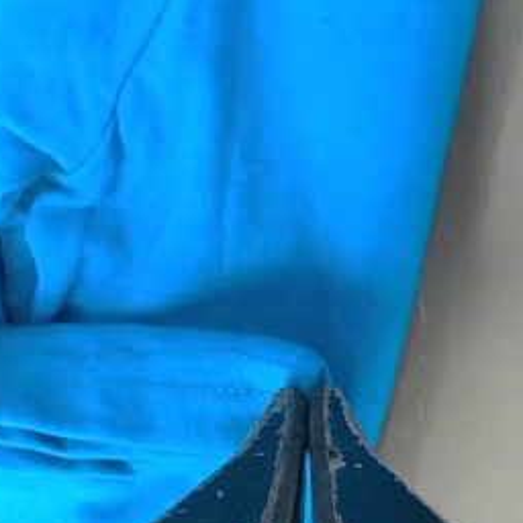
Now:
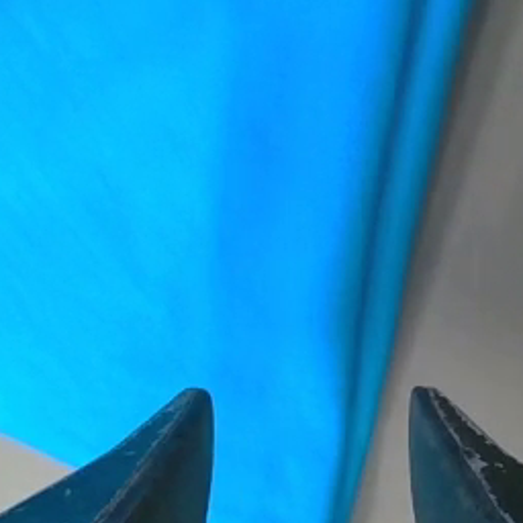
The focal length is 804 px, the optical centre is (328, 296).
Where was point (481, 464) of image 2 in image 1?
on the gripper
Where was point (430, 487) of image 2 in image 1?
on the gripper
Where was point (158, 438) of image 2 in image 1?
on the gripper
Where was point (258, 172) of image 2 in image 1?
out of view
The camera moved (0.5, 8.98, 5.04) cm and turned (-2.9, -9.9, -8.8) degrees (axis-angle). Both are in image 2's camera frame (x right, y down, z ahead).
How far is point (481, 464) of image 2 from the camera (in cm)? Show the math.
Same point in image 1: it moves with the camera, so can't triangulate
Depth ≈ 10.4 cm
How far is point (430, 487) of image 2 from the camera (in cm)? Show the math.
Same point in image 1: it moves with the camera, so can't triangulate
Depth ≈ 12.1 cm
